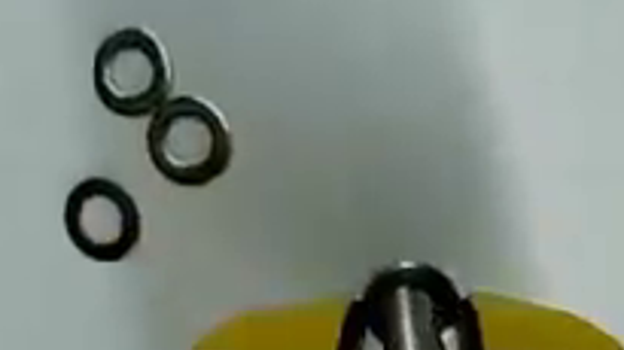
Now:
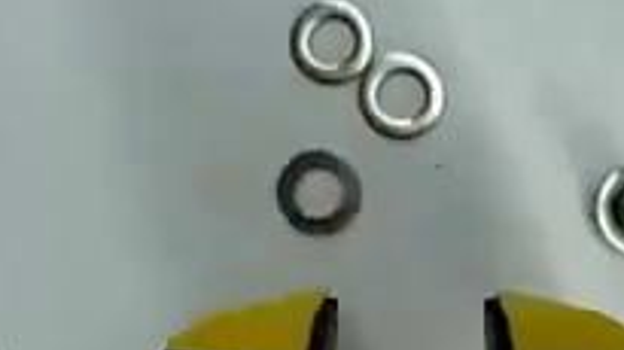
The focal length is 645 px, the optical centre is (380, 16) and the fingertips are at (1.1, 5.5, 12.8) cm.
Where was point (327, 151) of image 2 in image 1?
[112, 180]
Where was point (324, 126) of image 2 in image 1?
[116, 153]
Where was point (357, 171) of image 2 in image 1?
[137, 205]
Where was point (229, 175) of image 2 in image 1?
[30, 183]
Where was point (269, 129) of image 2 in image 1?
[67, 146]
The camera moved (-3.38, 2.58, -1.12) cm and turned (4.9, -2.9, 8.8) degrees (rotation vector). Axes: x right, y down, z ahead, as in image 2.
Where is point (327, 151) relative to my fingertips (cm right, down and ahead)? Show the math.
Same point in image 1: (112, 180)
Lens distortion: too large to triangulate
Estimated depth ≈ 14.2 cm
Right of the camera = (x − centre x) × depth / focal length = (327 − 380) × 14.2 / 645 = -1.2 cm
Down from the camera = (y − centre y) × depth / focal length = (151 − 16) × 14.2 / 645 = 3.0 cm
Offset = (right, down, depth) − fingertips = (-1.2, 3.0, 14.2) − (1.1, 5.5, 12.8) = (-2.3, -2.5, 1.4) cm
Between the fingers? no
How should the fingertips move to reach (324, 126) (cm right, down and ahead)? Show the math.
Same point in image 1: (116, 153)
Lens distortion: too large to triangulate
Estimated depth ≈ 14.5 cm
Right of the camera = (x − centre x) × depth / focal length = (324 − 380) × 14.5 / 645 = -1.3 cm
Down from the camera = (y − centre y) × depth / focal length = (126 − 16) × 14.5 / 645 = 2.5 cm
Offset = (right, down, depth) − fingertips = (-1.3, 2.5, 14.5) − (1.1, 5.5, 12.8) = (-2.4, -3.0, 1.7) cm
Between the fingers? no
